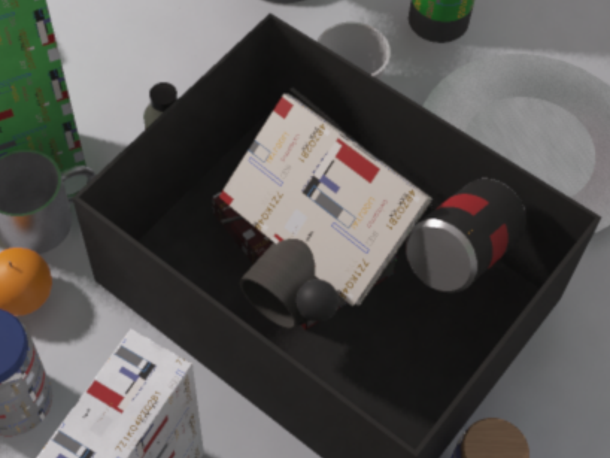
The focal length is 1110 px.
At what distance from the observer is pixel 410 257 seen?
1.05 meters

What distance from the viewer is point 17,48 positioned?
1063mm

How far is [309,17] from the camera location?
139.8cm

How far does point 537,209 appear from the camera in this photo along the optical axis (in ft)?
3.65

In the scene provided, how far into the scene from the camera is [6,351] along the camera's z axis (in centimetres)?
100.4

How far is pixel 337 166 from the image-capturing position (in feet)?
3.47

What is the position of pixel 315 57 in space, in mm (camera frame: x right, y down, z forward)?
(11, -181, 1175)

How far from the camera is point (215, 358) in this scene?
3.642 feet

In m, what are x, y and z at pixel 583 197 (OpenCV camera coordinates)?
(0.311, -0.035, 1.266)

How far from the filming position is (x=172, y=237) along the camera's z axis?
1226 mm

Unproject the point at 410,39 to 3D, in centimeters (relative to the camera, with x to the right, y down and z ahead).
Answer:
(13.1, -23.4, 138.4)

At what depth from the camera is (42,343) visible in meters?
1.16
